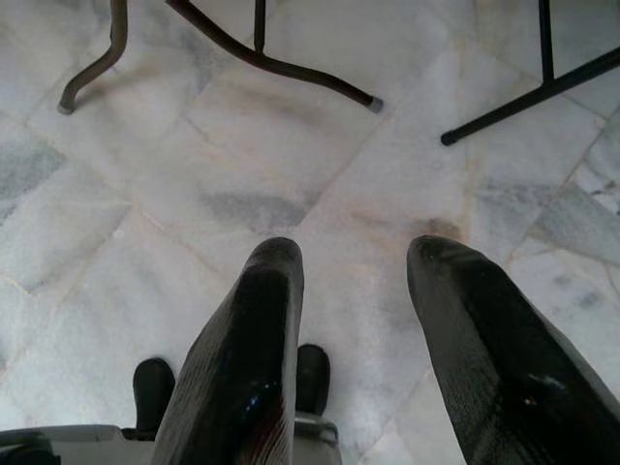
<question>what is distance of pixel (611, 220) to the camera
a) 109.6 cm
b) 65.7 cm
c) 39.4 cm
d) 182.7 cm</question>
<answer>b</answer>
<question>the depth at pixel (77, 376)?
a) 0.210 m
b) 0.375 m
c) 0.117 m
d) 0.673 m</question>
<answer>d</answer>
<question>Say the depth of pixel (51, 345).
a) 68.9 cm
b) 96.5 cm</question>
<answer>a</answer>
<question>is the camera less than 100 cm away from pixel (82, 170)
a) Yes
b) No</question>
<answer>a</answer>
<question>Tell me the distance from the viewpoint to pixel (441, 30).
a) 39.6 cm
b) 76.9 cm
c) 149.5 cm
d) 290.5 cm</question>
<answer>b</answer>
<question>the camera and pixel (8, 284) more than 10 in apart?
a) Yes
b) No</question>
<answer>a</answer>
